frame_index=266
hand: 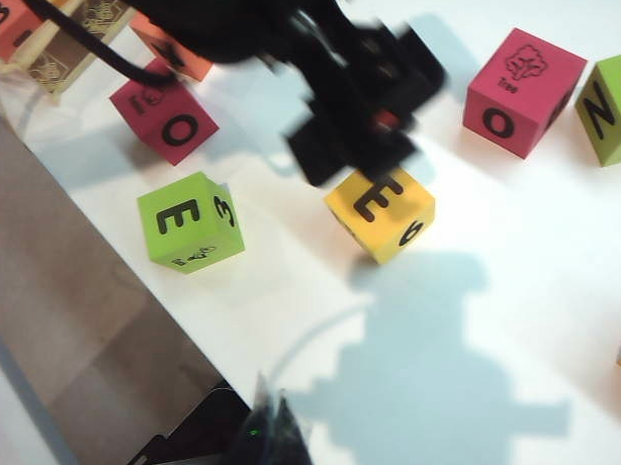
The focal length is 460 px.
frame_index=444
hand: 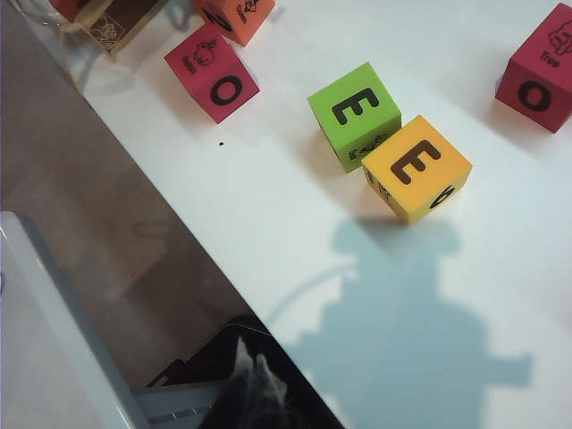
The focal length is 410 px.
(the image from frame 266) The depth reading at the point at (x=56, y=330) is 127.5 centimeters.
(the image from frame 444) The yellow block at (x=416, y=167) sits 26.7 centimeters from the camera.
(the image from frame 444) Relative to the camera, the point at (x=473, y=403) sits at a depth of 26.8 centimeters.
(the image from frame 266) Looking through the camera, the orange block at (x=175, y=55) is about 38.1 centimeters away.
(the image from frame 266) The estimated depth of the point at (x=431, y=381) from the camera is 29.4 centimeters.
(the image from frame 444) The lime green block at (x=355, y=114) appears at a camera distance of 28.7 centimeters.
